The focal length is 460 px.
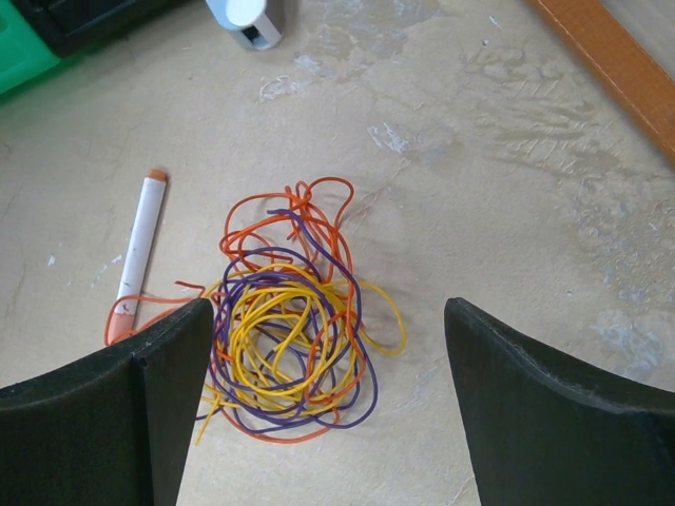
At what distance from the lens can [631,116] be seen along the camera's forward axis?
0.694ft

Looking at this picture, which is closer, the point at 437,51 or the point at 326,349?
the point at 326,349

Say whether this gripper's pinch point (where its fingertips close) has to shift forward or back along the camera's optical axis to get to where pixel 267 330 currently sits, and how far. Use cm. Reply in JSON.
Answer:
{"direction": "forward", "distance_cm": 10.6}

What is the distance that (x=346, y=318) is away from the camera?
21.7 cm

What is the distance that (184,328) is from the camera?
4.69 inches

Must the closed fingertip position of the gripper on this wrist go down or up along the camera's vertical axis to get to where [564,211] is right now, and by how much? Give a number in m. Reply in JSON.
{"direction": "up", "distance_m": 0.039}

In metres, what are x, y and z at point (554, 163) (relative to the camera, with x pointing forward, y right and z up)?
(0.235, 0.110, 0.045)

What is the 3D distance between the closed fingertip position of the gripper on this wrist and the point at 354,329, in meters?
0.069

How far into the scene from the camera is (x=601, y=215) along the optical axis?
0.226 m

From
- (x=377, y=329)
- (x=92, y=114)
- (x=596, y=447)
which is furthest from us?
(x=92, y=114)

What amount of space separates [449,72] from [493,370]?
0.196 meters

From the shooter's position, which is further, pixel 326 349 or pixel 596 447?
pixel 326 349

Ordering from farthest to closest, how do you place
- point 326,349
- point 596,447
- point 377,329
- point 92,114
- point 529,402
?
1. point 92,114
2. point 377,329
3. point 326,349
4. point 529,402
5. point 596,447

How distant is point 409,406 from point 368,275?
0.238 feet

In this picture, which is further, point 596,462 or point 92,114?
point 92,114

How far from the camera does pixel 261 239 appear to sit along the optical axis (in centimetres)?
26.4

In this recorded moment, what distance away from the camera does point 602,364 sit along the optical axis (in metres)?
0.219

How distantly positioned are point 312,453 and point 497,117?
0.682 ft

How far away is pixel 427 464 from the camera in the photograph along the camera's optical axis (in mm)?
234

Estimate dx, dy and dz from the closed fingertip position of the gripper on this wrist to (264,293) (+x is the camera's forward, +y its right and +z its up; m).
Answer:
(0.073, -0.032, -0.002)

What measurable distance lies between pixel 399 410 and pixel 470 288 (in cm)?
7.5

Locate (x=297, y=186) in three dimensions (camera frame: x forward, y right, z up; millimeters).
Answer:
(267, -23, 39)

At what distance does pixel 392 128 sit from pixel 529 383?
0.197 meters

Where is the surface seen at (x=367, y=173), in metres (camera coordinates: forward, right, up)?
(0.260, 0.017, 0.045)

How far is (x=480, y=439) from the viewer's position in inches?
4.53

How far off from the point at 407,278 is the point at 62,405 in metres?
0.197

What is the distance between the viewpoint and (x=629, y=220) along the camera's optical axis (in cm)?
22.3
